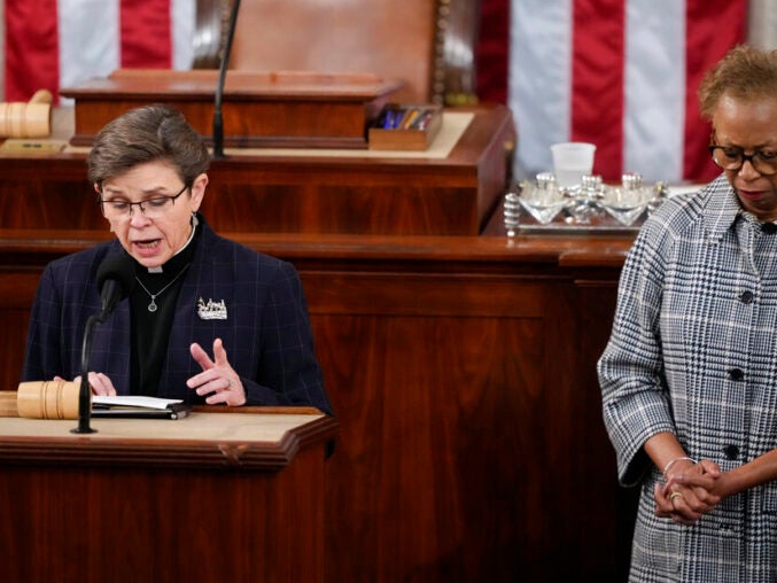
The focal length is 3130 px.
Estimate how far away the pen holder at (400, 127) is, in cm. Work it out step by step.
Edge pixels: (369, 126), (440, 128)
Real size ≈ 19.5 cm
Size in pixels = √((440 − 369)² + (128 − 126)²) = 71 px
Distance from the camera = focal length × real size ÷ size in pixels = 3130 × 19.5 ÷ 71 = 859.6 cm
